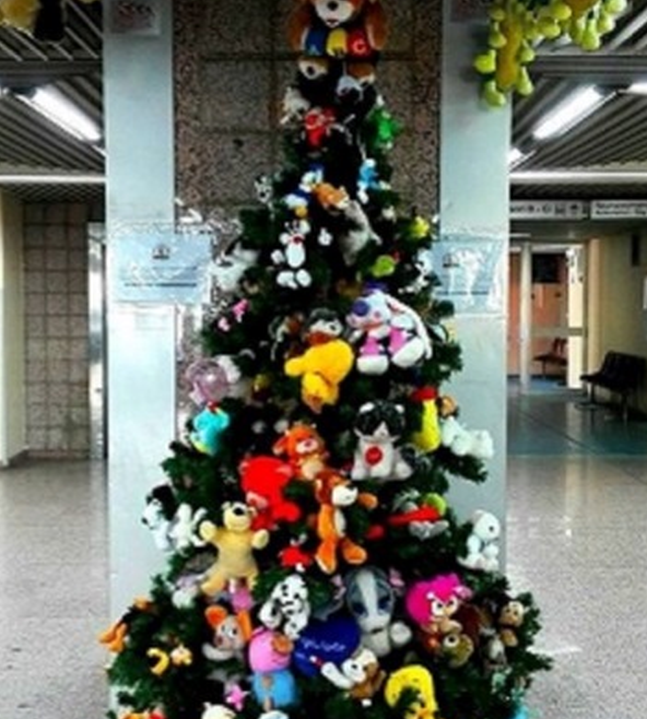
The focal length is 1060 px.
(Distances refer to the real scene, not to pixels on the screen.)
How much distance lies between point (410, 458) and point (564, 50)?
2.61 metres

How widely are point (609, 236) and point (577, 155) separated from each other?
7.14m

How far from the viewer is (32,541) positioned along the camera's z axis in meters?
6.35

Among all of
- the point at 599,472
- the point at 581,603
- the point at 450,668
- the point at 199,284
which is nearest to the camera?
the point at 450,668

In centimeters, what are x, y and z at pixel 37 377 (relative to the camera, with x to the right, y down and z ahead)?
(-269, 16, 981)

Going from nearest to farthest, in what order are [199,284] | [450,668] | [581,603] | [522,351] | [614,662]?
[450,668] → [199,284] → [614,662] → [581,603] → [522,351]

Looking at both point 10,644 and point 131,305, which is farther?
point 10,644

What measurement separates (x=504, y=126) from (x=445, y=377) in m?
1.13

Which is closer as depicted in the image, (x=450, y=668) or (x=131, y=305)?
(x=450, y=668)

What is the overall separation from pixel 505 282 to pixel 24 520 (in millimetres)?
4539

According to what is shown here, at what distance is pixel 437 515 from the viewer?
2508 millimetres

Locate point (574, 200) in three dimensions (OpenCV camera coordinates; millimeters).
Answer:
(2377, -1514, 10191)

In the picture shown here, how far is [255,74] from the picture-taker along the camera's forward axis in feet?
11.1

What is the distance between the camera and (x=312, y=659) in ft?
7.81

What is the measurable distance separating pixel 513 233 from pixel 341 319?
1152cm

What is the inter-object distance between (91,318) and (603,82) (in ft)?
20.3

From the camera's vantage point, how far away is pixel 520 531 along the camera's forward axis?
264 inches

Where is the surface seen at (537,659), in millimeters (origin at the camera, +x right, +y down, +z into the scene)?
(538, 756, 2680)

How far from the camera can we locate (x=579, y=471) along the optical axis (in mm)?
9126

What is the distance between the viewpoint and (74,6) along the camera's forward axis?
3868mm

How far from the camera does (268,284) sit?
2.61m

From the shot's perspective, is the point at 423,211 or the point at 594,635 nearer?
the point at 423,211

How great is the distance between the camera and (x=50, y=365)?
9787 mm
